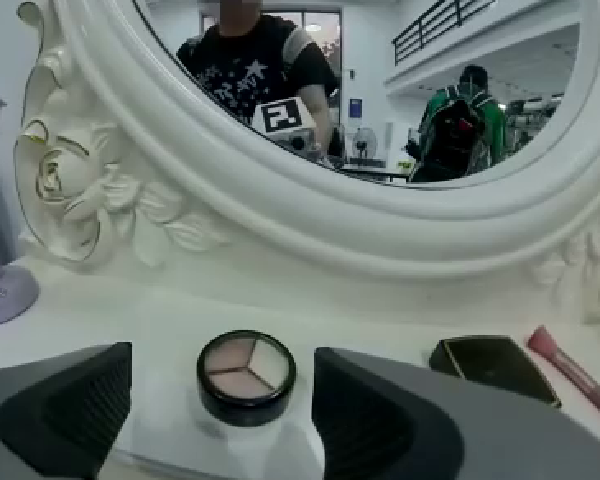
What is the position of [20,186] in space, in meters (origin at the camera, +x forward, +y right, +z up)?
(0.133, -0.254, 0.049)

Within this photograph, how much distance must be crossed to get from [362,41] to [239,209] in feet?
15.766

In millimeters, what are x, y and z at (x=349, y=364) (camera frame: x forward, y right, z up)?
(81, 18, -41)

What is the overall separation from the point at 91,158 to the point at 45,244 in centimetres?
11.6

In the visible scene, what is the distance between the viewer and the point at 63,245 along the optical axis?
161 mm

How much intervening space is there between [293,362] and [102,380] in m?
0.088

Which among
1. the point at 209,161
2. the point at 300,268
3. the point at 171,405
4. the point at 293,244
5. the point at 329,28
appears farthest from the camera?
the point at 329,28

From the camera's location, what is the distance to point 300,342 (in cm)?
16.1

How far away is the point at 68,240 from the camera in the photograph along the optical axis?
0.159 meters

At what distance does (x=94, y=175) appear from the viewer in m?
0.137

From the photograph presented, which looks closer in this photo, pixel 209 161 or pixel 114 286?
pixel 209 161

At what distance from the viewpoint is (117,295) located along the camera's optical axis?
16.5 cm

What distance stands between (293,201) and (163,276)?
0.390 feet

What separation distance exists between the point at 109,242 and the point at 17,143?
13.4cm

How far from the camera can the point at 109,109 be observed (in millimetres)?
114

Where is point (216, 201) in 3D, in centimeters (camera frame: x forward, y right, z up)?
(13.8, -4.8, 2.3)

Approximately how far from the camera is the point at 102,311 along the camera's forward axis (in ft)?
0.472

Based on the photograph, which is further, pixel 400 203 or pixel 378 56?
pixel 378 56

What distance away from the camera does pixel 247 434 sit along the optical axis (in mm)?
96

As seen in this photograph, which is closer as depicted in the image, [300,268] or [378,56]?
[300,268]

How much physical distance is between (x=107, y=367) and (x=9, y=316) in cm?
15.3

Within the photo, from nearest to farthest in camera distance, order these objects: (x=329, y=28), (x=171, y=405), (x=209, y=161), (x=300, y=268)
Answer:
(x=171, y=405), (x=209, y=161), (x=300, y=268), (x=329, y=28)

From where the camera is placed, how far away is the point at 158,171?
0.471 ft
